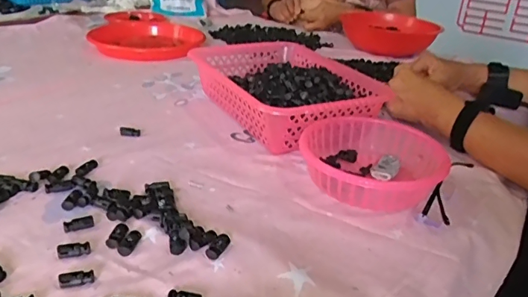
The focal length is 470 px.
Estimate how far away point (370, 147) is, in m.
0.546
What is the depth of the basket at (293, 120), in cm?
74.0
